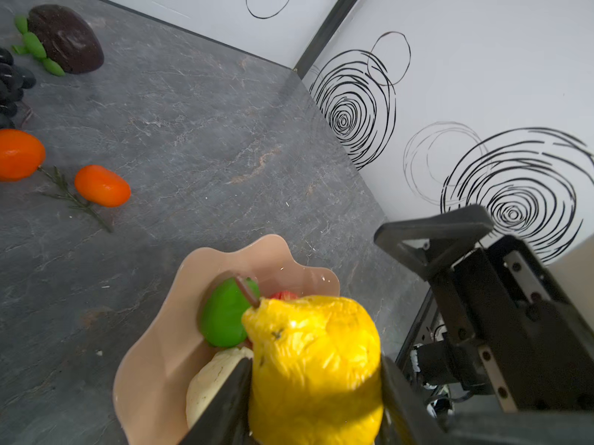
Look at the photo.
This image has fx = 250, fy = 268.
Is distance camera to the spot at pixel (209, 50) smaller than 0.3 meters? no
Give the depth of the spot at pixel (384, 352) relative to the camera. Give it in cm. The depth is 41.8 centimeters.
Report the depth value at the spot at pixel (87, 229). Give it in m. Close to 0.256 meters.
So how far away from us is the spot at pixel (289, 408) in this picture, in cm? Close to 7.2 centimeters.
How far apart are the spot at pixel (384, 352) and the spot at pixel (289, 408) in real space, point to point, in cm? I'd say 41.2 centimeters.
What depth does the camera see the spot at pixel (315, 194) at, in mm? 520 millimeters, roughly.
